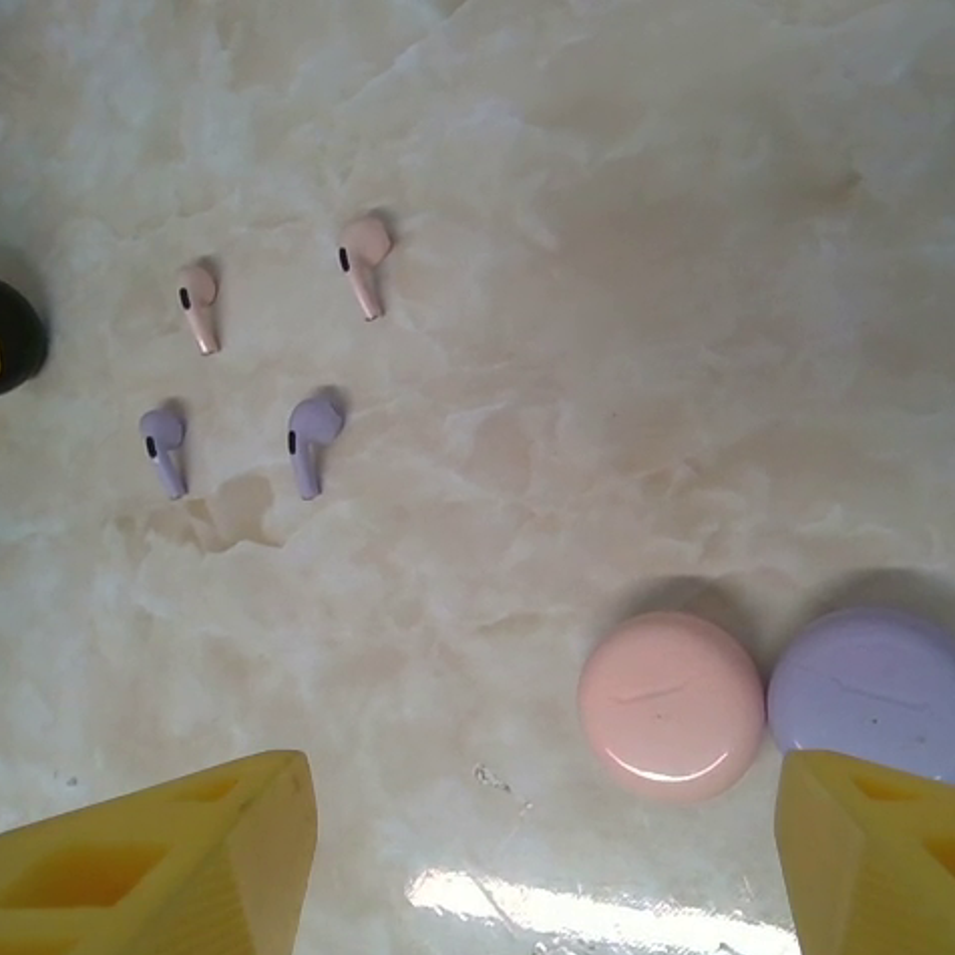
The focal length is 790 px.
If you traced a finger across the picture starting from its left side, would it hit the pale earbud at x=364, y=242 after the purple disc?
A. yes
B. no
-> B
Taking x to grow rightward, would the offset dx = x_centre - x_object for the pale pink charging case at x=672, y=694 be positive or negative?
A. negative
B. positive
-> A
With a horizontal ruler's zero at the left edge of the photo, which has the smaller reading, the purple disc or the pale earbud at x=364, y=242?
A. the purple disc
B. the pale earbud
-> B
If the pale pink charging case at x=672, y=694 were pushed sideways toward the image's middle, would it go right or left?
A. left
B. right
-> A
